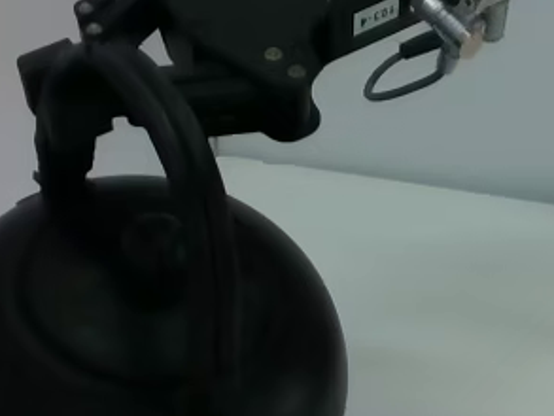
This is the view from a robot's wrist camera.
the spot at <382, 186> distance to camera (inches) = 33
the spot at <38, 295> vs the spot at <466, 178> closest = spot at <38, 295>
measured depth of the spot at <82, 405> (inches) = 12
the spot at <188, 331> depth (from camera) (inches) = 12
